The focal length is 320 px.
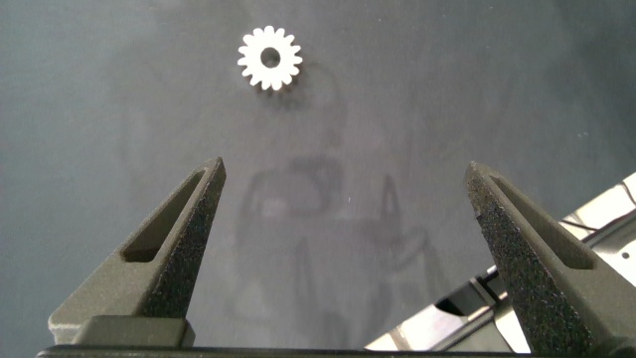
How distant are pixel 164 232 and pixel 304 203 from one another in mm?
168

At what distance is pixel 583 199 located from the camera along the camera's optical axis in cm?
27.3

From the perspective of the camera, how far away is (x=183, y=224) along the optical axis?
8.8 cm

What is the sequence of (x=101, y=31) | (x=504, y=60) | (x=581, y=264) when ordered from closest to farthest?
(x=581, y=264)
(x=101, y=31)
(x=504, y=60)

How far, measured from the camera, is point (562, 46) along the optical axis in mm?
262

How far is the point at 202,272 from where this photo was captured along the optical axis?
25.2cm

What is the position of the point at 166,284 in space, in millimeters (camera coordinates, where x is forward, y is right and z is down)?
(76, -36, 25)

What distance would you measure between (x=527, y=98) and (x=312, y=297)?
239mm

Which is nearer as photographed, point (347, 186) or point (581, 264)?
point (581, 264)

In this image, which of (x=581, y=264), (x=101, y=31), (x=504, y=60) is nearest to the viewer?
(x=581, y=264)

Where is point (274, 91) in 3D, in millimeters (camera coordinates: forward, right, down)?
(245, -33, -66)

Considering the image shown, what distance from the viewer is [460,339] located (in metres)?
0.269

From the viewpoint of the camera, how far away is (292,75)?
0.804ft

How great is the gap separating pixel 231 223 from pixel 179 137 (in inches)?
2.98

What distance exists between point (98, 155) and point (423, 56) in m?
0.259

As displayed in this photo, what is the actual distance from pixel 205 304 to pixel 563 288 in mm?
244

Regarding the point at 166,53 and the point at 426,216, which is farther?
the point at 426,216

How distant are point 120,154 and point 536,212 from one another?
258mm

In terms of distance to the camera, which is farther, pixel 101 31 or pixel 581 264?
pixel 101 31

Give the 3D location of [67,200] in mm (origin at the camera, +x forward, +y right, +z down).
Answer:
(238, -187, 16)

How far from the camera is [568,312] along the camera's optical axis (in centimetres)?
7.0

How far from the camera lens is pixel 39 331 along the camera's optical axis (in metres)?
0.243

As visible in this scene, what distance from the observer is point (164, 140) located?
241 mm
